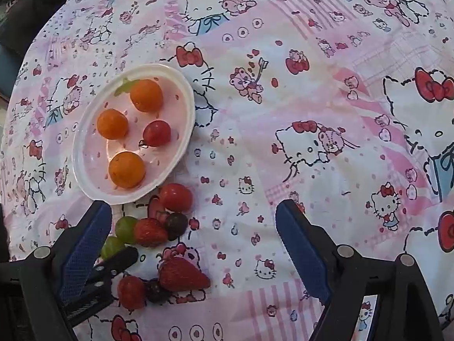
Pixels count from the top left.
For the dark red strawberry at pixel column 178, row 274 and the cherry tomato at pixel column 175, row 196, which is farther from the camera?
the cherry tomato
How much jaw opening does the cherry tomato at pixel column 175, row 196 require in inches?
1.3 in
